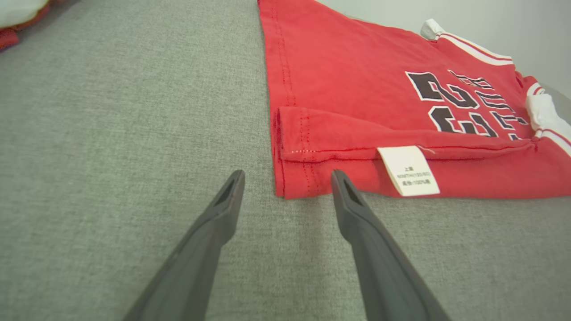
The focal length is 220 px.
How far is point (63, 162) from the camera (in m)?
0.099
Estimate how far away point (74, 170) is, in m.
0.098
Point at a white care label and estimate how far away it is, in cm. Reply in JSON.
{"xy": [408, 170], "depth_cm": 11.4}
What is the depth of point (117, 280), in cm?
8.5
